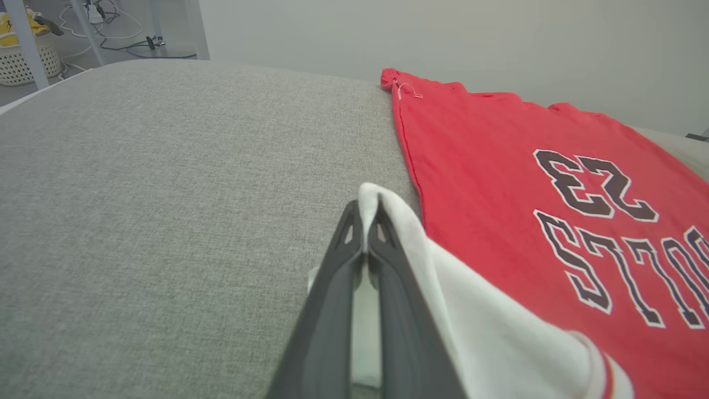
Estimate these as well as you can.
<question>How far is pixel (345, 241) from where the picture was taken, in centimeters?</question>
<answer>8.4 cm</answer>
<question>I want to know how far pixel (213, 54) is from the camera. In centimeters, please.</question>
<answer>57.0 cm</answer>
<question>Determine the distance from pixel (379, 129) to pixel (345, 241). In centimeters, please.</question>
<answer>17.8 cm</answer>
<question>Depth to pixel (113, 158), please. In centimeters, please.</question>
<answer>18.3 cm</answer>
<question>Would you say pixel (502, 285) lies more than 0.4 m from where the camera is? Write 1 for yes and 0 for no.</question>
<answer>0</answer>
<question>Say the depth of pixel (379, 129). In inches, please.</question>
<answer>9.7 in</answer>
